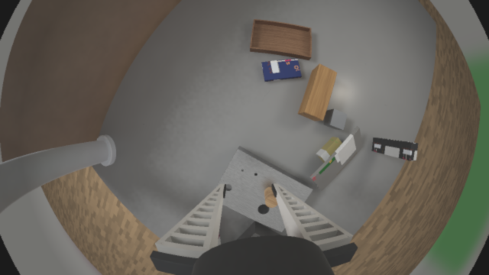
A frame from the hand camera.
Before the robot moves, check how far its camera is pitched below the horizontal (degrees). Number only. 84
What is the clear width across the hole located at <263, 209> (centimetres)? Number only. 2
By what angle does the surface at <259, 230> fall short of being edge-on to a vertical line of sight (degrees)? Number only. 0
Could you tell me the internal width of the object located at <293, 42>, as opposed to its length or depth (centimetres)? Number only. 7
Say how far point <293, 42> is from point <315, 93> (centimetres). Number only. 14
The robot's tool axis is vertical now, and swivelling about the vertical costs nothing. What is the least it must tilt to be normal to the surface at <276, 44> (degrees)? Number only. 0
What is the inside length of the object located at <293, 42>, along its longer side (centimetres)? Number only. 12
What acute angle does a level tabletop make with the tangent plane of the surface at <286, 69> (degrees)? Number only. 0
